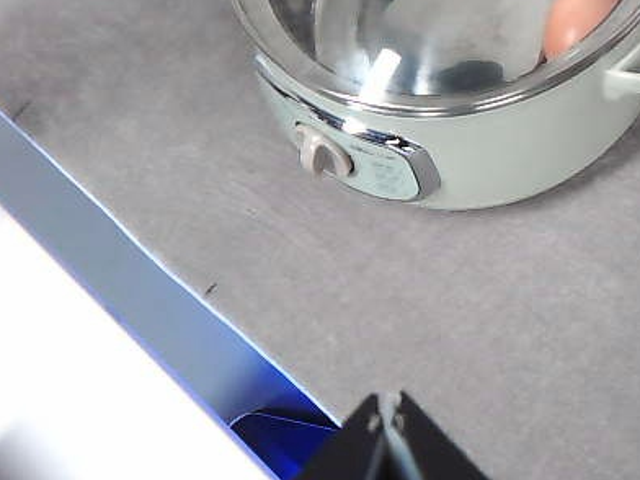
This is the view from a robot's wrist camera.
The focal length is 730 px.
[request] which one closer to camera, the point at (x=399, y=289) or the pot at (x=490, y=144)?
[reply] The pot at (x=490, y=144)
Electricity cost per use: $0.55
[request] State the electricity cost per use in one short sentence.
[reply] The electricity cost per use is $0.55.
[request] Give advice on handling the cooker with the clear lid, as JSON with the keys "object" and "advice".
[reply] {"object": "cooker with clear lid", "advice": "Check that it is cool before touching it, and keep it level when moving it."}
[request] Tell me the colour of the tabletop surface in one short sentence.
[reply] The tabletop surface is grey.
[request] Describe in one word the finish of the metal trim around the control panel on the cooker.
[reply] Shiny
